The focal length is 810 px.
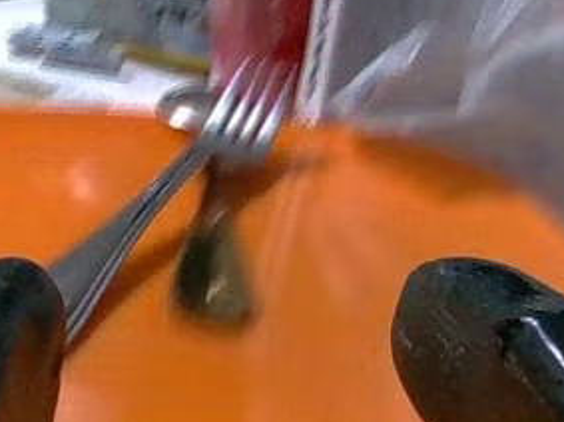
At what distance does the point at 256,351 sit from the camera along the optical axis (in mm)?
177

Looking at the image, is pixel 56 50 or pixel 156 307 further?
pixel 56 50

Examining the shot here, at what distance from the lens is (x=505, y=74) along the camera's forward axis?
28.1 cm

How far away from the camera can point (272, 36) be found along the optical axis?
37.6 cm

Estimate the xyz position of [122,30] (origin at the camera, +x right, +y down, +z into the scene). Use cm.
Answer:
(-9.7, -10.9, 48.4)

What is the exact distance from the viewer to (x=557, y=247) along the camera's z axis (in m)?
0.246

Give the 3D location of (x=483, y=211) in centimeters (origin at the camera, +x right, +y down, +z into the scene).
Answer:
(6.3, 0.0, 26.9)

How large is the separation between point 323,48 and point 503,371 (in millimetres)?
257

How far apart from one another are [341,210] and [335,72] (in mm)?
75

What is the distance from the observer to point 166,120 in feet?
1.002

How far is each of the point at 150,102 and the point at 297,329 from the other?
0.760 ft

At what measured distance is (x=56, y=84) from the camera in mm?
393

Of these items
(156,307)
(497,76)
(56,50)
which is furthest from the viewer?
(56,50)

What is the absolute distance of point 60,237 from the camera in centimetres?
21.2

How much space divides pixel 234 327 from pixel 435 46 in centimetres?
14.7

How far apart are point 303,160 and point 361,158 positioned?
0.021 meters

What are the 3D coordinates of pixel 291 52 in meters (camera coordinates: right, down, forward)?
(0.003, -0.072, 0.373)

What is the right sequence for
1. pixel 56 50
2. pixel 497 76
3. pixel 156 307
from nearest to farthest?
pixel 156 307 → pixel 497 76 → pixel 56 50

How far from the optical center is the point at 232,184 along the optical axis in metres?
0.271

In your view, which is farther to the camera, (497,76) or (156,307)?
(497,76)

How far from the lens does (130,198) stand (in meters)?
0.244

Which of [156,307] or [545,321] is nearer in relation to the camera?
[545,321]

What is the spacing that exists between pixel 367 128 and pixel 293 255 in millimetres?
93
